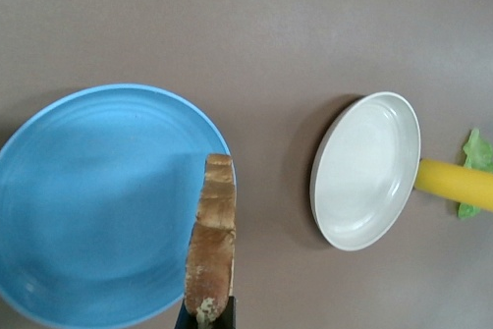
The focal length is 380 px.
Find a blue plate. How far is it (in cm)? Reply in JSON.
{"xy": [85, 215], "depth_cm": 29.5}
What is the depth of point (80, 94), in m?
0.261
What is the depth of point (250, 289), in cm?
43.9
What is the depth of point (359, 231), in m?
0.513
